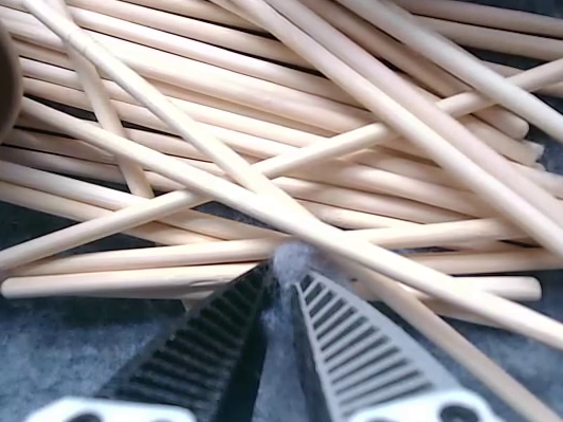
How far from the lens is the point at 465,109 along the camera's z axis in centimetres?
11.9

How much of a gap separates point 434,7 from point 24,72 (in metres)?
0.125

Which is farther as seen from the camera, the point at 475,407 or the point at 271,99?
the point at 271,99

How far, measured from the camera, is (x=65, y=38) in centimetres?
13.4

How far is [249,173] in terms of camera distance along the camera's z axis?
0.393 ft

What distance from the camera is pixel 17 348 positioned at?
15.2 cm

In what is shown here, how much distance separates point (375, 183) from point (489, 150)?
3.0 cm

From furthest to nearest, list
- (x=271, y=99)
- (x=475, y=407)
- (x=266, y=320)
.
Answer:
(x=271, y=99) → (x=266, y=320) → (x=475, y=407)

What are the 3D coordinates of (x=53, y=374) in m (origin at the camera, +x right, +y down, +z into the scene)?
(-0.069, 0.049, 0.149)

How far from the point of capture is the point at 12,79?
0.413 feet

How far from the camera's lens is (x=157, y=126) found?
0.464 ft

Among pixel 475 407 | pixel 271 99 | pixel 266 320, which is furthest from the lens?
pixel 271 99

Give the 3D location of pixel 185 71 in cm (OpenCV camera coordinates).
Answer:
(-2.8, -4.0, 13.8)

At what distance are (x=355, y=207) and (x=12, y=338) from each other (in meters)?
0.114

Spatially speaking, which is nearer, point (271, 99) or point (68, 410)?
point (68, 410)

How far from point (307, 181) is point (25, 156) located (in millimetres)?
87

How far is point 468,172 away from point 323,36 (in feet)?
0.166

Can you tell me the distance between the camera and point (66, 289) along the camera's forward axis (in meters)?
0.134

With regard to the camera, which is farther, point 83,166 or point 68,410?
point 83,166

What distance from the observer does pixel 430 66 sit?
0.417ft

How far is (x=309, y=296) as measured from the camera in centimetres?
10.7

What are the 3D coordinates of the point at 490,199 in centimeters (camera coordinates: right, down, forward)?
(4.8, -0.3, 10.8)

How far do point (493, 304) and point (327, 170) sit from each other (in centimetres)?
5.5
